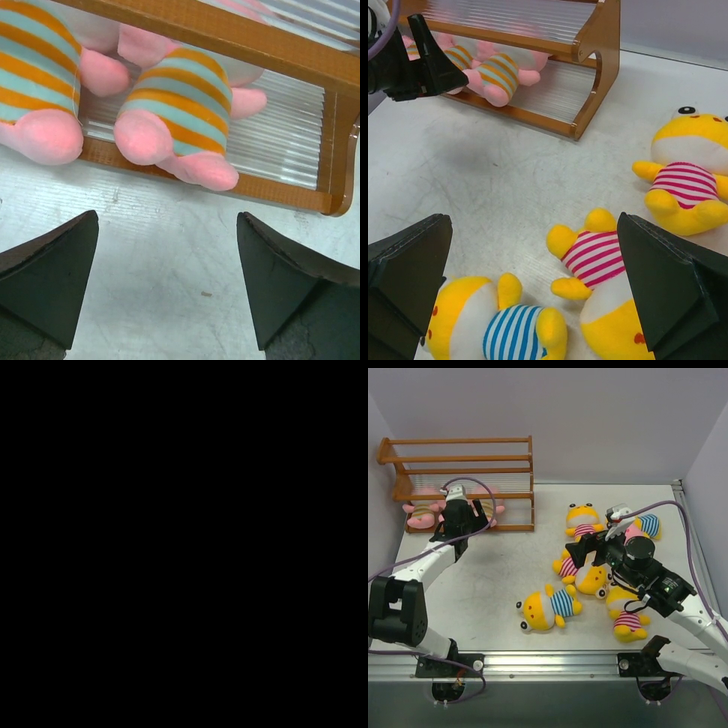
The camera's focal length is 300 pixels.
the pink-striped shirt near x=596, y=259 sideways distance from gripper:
right 0.077 m
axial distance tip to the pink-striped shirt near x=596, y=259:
0.072 m
